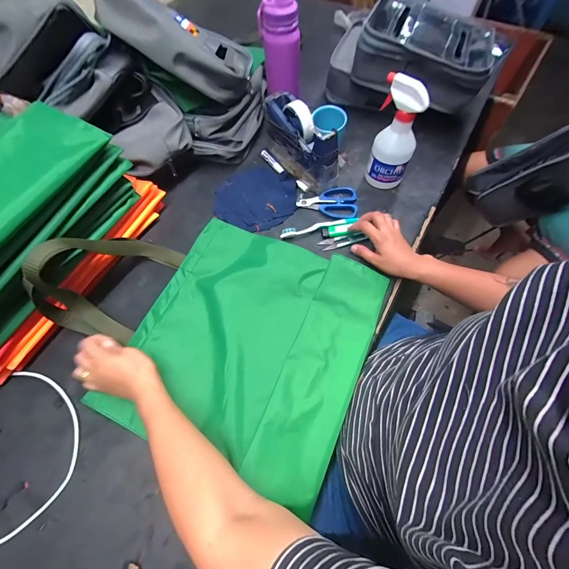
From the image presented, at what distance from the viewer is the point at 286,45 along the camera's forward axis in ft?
1.849

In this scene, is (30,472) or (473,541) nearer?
(473,541)

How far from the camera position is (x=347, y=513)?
1.215ft

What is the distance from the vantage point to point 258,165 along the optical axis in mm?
624

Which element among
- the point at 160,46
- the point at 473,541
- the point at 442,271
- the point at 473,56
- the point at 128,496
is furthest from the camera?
the point at 473,56

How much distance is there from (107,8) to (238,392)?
691 mm

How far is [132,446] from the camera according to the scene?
1.232 ft

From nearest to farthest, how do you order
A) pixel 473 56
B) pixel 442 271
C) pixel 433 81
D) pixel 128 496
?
pixel 128 496
pixel 442 271
pixel 433 81
pixel 473 56

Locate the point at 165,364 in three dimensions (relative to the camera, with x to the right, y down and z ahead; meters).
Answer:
(-0.192, 0.129, 0.425)

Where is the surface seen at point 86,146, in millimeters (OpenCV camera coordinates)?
(-288, -201, 384)

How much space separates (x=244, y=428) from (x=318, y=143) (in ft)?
1.619

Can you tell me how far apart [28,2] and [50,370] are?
0.651 metres

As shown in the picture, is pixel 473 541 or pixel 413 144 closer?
pixel 473 541

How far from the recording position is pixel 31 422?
1.286 ft

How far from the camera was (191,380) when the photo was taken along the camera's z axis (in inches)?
16.34

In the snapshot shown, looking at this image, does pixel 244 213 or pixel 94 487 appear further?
pixel 244 213

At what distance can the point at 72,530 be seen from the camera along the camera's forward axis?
0.334 metres

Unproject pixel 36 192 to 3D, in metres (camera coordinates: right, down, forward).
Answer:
(-0.337, -0.125, 0.358)

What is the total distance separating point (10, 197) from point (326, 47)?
1.031 meters

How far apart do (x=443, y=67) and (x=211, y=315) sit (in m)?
0.663

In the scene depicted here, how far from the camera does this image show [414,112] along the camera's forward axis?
0.450 m

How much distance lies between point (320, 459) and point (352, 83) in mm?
758

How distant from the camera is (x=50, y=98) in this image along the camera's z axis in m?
0.452
